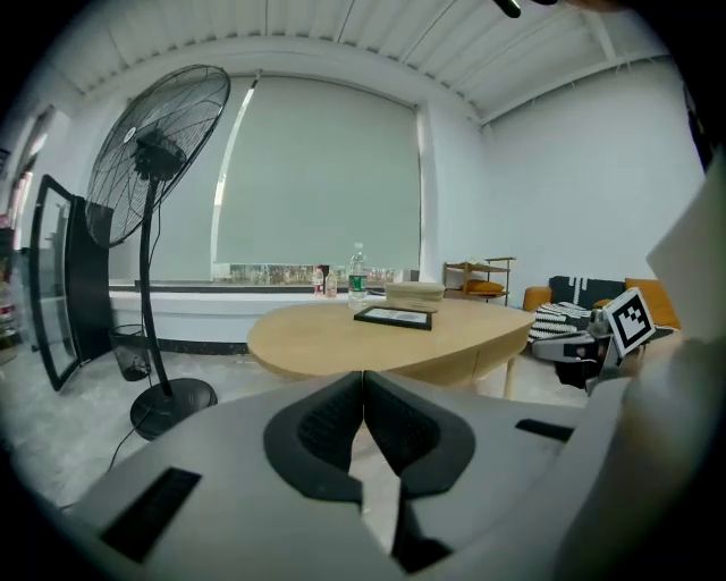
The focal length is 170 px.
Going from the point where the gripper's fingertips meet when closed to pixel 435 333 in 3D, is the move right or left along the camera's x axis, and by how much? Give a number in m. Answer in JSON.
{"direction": "right", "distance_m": 0.166}

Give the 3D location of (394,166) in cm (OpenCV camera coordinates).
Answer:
(33.3, -124.8, 156.6)

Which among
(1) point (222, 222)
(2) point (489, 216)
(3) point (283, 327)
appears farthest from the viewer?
(2) point (489, 216)

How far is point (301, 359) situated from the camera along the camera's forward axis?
249 mm

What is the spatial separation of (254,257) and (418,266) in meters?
1.540

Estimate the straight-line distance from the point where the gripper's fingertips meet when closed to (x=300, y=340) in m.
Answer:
0.256

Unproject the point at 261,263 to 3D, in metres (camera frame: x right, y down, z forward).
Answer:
(-0.805, -0.178, 1.259)

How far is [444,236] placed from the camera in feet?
5.128

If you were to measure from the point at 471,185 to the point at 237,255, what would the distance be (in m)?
2.533

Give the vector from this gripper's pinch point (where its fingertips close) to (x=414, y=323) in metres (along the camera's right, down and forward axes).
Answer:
(0.125, 0.043, 0.310)

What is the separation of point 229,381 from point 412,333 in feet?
3.489

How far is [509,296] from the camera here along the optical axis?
178.9 centimetres

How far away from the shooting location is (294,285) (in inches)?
57.93

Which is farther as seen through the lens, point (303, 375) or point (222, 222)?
point (222, 222)

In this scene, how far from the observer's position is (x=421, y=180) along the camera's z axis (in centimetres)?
168.9

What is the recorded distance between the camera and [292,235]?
4.322 feet

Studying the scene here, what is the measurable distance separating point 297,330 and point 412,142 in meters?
2.288

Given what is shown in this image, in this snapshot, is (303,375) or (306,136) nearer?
(303,375)

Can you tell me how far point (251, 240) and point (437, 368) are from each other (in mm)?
1468

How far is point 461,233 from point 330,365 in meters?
1.918

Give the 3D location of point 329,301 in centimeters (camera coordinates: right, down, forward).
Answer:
(-23.7, 11.1, 123.5)

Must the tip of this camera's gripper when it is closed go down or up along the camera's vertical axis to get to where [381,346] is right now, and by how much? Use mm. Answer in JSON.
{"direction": "down", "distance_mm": 60}

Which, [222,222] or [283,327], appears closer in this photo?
[283,327]

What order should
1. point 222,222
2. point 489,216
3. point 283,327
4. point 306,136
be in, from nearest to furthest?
1. point 283,327
2. point 222,222
3. point 306,136
4. point 489,216

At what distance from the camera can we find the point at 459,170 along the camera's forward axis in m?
1.606

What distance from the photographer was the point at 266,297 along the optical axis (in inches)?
47.10

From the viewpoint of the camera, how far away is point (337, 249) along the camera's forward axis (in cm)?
145.7
